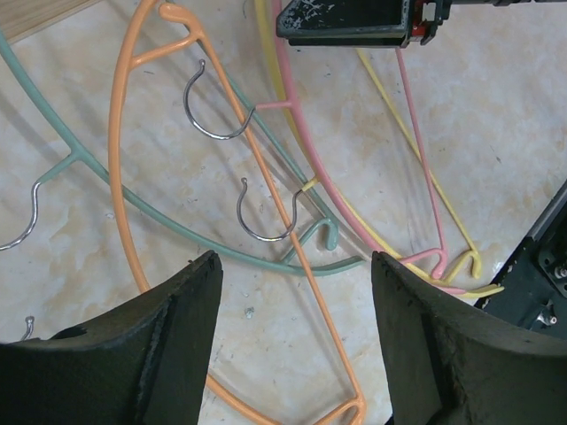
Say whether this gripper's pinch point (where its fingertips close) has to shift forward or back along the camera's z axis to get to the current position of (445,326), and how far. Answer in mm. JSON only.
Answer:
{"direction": "back", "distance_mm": 72}

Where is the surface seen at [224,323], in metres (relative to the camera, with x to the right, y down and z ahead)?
(-0.046, 0.088, 0.305)

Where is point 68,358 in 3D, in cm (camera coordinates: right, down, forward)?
(-2.8, 1.9, 5.1)

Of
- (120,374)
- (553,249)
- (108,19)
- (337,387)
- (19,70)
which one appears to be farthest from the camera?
(553,249)

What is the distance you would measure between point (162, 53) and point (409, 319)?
236 mm

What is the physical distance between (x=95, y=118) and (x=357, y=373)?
30.1cm

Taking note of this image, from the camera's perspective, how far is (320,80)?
1.152 feet

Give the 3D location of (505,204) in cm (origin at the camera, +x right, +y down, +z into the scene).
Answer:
(24.4, -0.8, 41.0)

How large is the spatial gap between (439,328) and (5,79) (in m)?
0.320

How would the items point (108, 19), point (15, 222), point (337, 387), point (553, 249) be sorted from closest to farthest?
point (15, 222)
point (108, 19)
point (337, 387)
point (553, 249)

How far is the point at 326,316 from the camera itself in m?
0.317

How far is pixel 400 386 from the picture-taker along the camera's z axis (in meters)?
0.109

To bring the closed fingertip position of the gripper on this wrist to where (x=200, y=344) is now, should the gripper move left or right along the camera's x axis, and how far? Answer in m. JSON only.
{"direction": "left", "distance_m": 0.030}

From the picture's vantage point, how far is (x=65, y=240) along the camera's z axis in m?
0.275

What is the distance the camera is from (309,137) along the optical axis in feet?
1.114

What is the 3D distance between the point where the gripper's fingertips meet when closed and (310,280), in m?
0.167

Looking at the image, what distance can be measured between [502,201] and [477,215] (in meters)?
0.040

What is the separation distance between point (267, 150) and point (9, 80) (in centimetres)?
19.2

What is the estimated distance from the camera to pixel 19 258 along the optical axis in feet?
0.869

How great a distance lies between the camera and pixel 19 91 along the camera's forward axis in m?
0.274

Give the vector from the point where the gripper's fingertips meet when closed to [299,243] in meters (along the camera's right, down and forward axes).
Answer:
(0.009, 0.007, 0.166)

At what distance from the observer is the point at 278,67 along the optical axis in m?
0.339

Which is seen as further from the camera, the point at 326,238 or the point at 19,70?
the point at 326,238

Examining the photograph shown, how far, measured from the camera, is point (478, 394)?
6.2cm

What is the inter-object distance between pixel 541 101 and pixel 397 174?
0.234 m

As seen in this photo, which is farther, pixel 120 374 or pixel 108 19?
pixel 108 19
